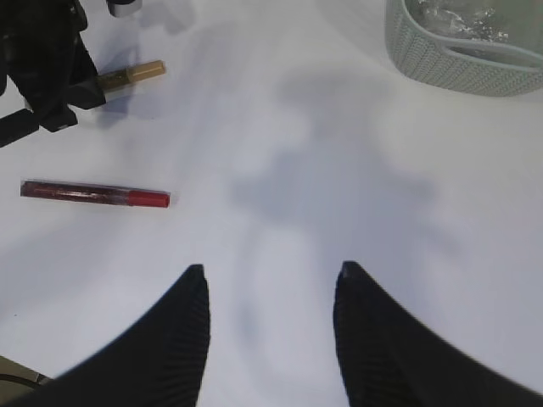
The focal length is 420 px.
- Check whether the distance from the camera to the point at (x=189, y=242) exceeds 20 cm.
- yes
- How far does the camera sit from the point at (x=417, y=349) in centimetres?
- 7.5 cm
- Check whether the distance from the camera to the point at (x=260, y=56) exceeds 20 cm.
- yes
- Estimate how far from the lens the point at (x=274, y=328) is. Give it in centimetres.
- 34.0 cm
- From the camera, how far is the point at (x=233, y=392) in centimetres?
- 33.2 cm
- How far back from the lens is the point at (x=134, y=365) in centimetres?
- 7.1 cm
- What's the depth of the point at (x=446, y=380) in this frame in centimetres?
- 6.5 cm
- Distance between the point at (x=233, y=392) and the point at (x=274, y=328) please
Give it in centimetres.
- 5.8 cm
